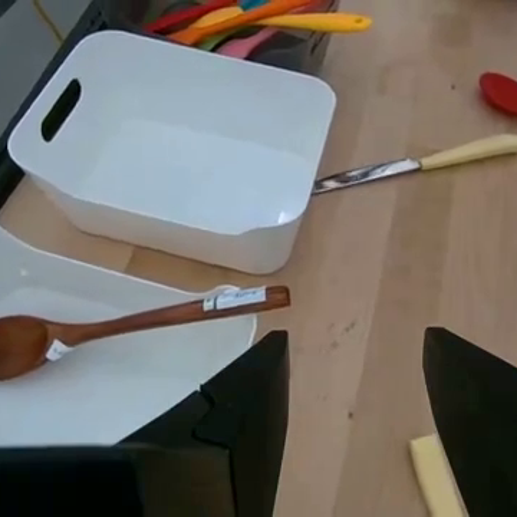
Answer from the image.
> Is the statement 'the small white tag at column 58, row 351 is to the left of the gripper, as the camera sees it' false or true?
True.
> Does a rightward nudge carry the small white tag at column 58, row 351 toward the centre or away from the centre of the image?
Toward the centre.
